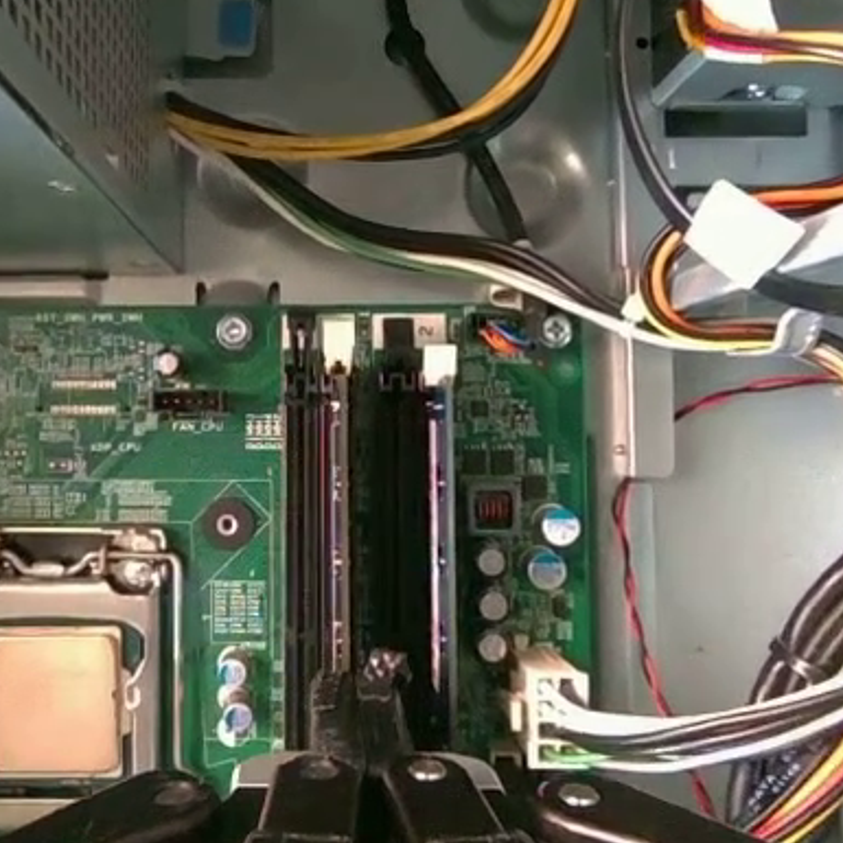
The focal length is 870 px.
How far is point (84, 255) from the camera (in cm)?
18.3
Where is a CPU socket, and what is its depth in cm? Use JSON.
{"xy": [66, 614], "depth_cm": 18.9}
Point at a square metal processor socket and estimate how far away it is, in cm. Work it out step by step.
Position in the image: (51, 679)
Endpoints: (50, 627), (50, 776)
Size in pixels = 776 - 627 = 149 px
Actual size ≈ 3.2 cm
Distance from the camera = focal length × actual size / size in pixels = 870 × 3.2 / 149 = 18.7 cm
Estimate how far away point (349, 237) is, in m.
0.190
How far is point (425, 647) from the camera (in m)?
0.174
